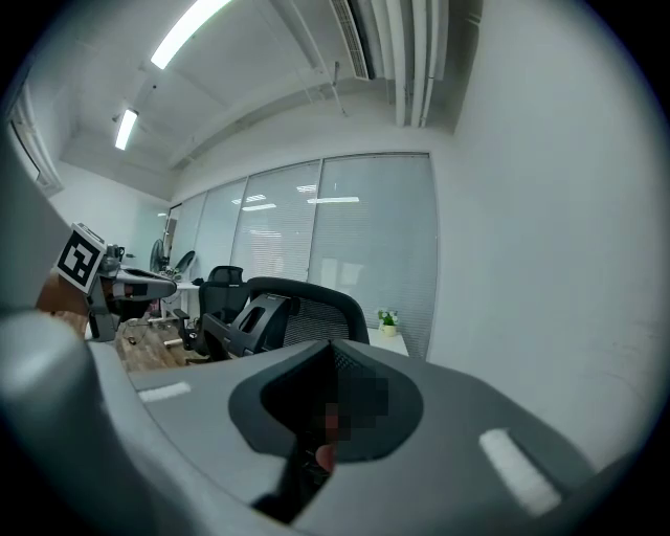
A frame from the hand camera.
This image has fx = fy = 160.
what's the real distance pixel column 315, row 156 to pixel column 241, row 291

Roughly 1.51 m.

Note to self: check how much farther pixel column 315, row 156 is from the camera than pixel column 388, row 327.

Roughly 0.49 m.

Which object, pixel column 284, row 171 or pixel column 241, row 291, has more distance to the camera?

Pixel column 284, row 171.

Of pixel column 217, row 158 and pixel column 369, row 223, which sits deeper in the scene?

Pixel column 217, row 158.

